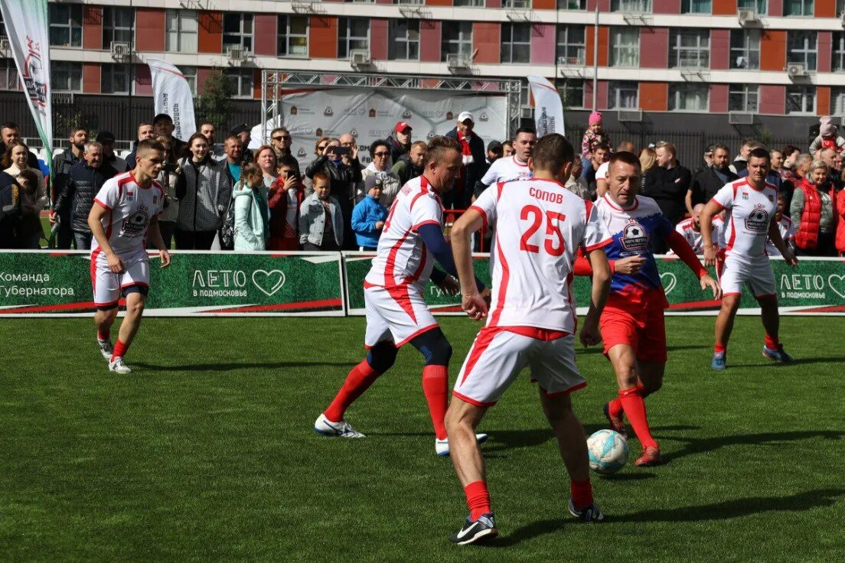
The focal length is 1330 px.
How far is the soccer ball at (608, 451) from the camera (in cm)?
774.6
